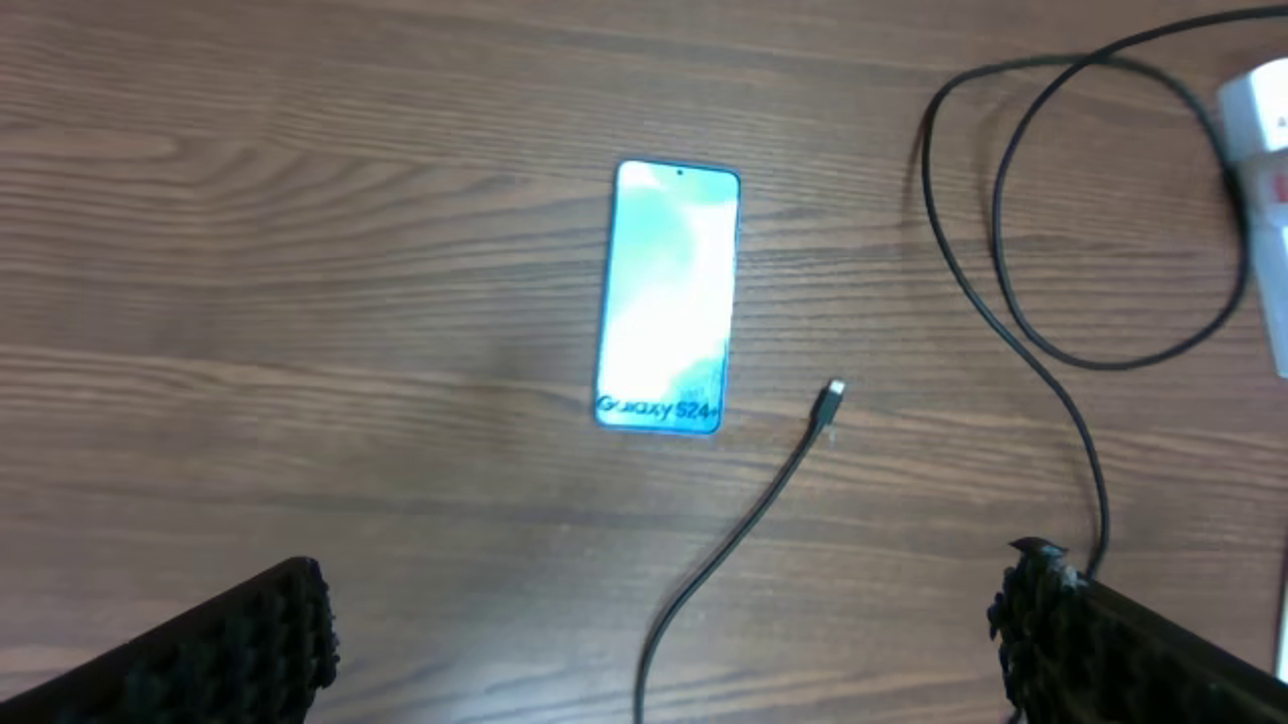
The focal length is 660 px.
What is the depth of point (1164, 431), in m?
0.427
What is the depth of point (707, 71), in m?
0.396
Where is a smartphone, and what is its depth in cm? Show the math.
Location: (673, 240)
Edges: (656, 432), (680, 163)
Size in the image = sqrt((680 - 656)^2 + (432 - 163)^2) = 270 px
True size ≈ 15.8 cm
Depth = focal length * true size / size in the image = 660 * 15.8 / 270 = 38.6 cm
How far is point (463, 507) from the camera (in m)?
0.377
